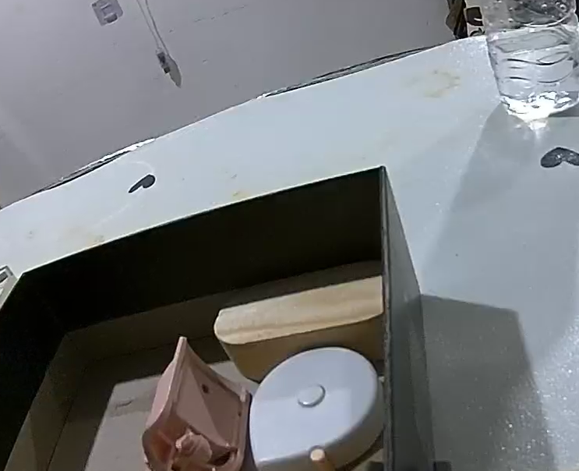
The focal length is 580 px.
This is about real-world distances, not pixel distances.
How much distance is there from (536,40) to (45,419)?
367mm

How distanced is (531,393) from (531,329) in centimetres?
3.4

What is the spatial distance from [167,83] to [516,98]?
0.946 metres

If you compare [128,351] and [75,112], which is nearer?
[128,351]

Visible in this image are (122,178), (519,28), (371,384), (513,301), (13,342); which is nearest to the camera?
(371,384)

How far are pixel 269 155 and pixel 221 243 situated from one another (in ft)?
0.673

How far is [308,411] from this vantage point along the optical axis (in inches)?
8.11

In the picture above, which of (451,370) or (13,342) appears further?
(13,342)

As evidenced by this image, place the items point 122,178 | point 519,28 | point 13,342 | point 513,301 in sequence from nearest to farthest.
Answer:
point 513,301 < point 13,342 < point 519,28 < point 122,178

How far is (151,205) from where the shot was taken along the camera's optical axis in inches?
18.37

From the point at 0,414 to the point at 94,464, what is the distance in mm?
52

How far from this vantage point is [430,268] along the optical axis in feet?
0.910

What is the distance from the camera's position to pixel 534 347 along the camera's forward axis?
0.214 m

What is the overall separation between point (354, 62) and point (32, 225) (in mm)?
792

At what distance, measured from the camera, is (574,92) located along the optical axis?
0.365m

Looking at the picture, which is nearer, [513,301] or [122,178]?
[513,301]

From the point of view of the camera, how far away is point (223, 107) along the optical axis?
1.214 m

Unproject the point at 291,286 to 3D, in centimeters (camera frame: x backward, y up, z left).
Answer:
(-26.0, -2.3, -0.1)

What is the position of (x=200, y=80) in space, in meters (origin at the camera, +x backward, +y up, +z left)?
(-1.189, 0.326, 0.194)

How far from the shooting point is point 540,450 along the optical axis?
0.176 m

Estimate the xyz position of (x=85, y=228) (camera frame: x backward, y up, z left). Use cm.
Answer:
(-48.8, 1.1, 17.9)

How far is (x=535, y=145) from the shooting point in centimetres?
33.9

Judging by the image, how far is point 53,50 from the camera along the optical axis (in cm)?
115.4
